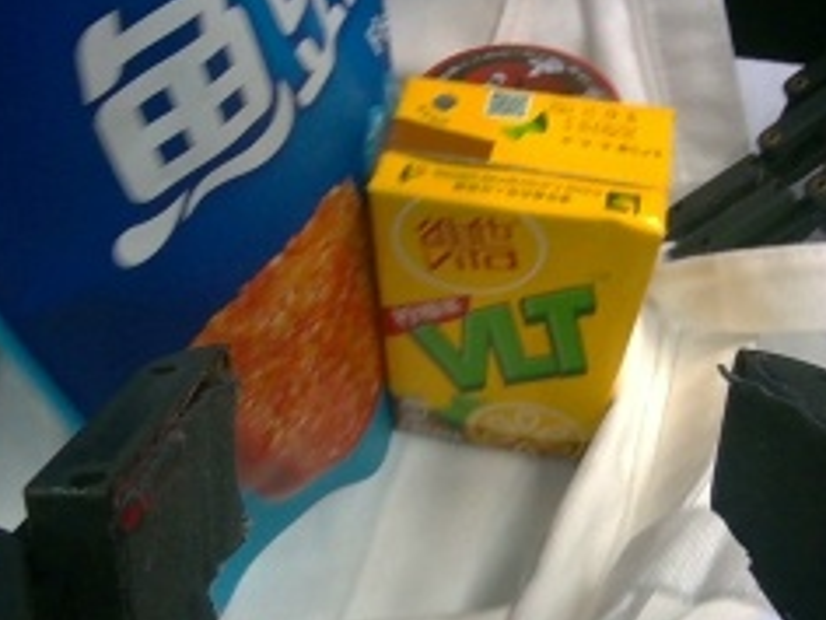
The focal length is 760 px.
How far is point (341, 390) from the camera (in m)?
0.200
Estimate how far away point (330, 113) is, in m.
0.158
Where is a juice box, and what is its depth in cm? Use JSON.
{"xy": [516, 285], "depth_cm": 18.0}
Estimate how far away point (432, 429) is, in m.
0.241
